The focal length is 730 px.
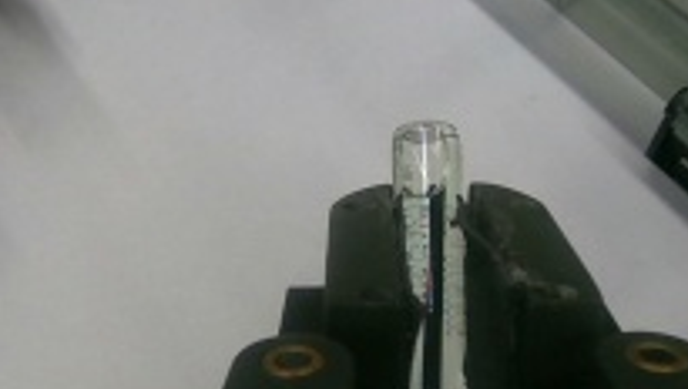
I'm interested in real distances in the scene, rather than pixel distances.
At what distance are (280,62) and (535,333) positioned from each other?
15.6 centimetres

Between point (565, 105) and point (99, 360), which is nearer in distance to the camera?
point (565, 105)

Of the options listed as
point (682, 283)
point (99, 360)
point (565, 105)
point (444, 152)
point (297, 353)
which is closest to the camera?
point (297, 353)

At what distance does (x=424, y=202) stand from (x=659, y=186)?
10.0 centimetres

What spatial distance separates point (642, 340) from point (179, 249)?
0.508 ft

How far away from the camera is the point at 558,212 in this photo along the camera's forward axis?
176mm

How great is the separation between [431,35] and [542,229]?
12.4 cm

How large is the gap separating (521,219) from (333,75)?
127 millimetres

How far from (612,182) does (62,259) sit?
157 millimetres

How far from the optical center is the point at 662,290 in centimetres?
16.3

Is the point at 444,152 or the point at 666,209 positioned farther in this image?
the point at 666,209

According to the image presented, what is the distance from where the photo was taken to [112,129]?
9.03 inches

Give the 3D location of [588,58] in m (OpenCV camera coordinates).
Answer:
(0.062, -0.034, 0.186)

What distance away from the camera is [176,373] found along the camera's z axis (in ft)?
0.644

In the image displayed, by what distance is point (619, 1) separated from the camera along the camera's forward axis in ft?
0.502

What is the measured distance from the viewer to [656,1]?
0.463 feet

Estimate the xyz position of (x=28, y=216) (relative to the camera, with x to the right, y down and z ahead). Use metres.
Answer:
(-0.097, 0.007, 0.230)

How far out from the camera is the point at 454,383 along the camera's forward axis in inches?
3.65

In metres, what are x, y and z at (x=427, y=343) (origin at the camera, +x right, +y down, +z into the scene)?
(0.011, 0.019, 0.092)

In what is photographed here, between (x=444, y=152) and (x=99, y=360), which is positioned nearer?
(x=444, y=152)

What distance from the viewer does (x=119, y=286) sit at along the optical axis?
21.1 cm

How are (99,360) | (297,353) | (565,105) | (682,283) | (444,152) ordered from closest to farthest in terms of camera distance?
(297,353) < (444,152) < (682,283) < (565,105) < (99,360)

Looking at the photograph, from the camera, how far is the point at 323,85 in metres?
0.209
